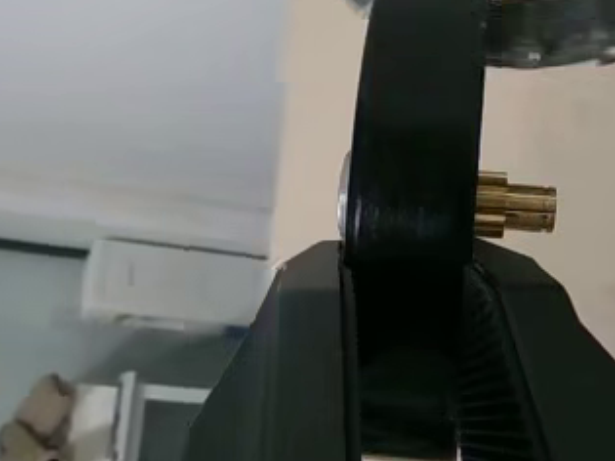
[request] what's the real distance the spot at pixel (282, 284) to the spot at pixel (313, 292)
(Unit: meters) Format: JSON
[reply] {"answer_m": 0.004}
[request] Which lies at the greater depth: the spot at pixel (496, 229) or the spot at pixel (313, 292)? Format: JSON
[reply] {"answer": "spot at pixel (496, 229)"}
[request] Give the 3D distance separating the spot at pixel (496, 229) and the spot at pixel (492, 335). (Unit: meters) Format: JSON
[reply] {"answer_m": 0.035}
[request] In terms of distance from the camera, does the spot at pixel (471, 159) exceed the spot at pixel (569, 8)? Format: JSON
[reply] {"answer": false}
